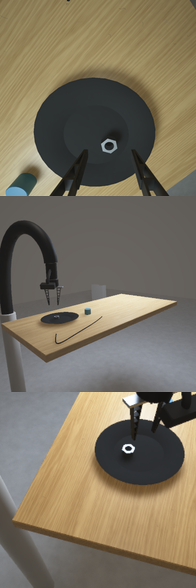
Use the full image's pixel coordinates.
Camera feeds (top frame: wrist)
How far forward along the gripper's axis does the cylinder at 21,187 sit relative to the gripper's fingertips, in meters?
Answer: 0.059 meters.
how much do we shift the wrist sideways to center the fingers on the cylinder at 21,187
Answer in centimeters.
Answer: 15.3 centimeters left.
